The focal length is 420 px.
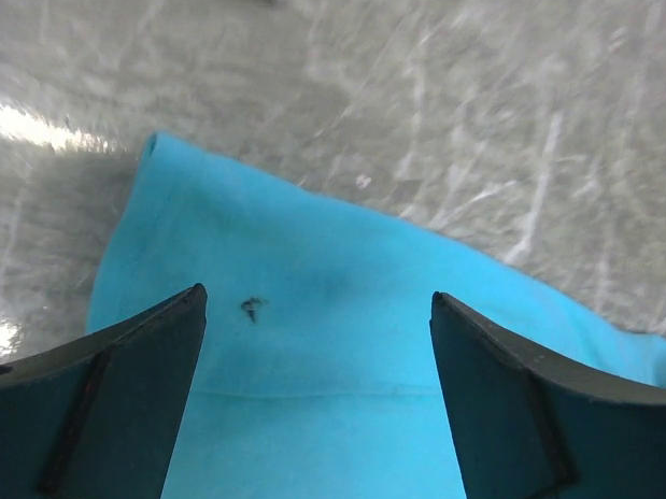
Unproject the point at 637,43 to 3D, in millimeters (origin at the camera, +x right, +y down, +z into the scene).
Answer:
(244, -165, 333)

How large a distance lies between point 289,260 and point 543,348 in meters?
0.13

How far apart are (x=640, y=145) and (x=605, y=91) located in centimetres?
7.4

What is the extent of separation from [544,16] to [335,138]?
0.18 meters

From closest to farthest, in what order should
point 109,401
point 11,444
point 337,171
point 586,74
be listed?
point 11,444
point 109,401
point 337,171
point 586,74

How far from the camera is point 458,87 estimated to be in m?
0.25

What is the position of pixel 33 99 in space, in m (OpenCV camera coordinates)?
(-0.107, -0.054, 0.149)

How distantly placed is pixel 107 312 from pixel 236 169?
7.9 centimetres

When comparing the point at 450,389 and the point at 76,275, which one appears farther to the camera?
the point at 76,275

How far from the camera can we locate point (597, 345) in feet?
1.17

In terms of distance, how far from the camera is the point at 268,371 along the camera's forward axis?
0.683 ft

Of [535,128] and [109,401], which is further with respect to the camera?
[535,128]

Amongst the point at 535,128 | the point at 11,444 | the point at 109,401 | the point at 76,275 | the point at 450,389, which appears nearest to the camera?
the point at 11,444

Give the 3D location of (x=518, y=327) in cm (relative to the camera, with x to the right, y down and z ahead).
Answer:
(13.4, 5.7, 30.4)

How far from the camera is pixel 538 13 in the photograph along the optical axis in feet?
0.89

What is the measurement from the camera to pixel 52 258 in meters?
0.16

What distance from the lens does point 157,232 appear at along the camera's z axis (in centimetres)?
17.4

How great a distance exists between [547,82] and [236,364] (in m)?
0.27

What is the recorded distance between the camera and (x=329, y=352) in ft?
0.74

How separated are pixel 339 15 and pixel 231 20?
0.179 ft

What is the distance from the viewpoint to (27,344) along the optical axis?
0.16m

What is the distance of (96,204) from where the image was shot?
163 mm

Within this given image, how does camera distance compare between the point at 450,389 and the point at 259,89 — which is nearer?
the point at 450,389
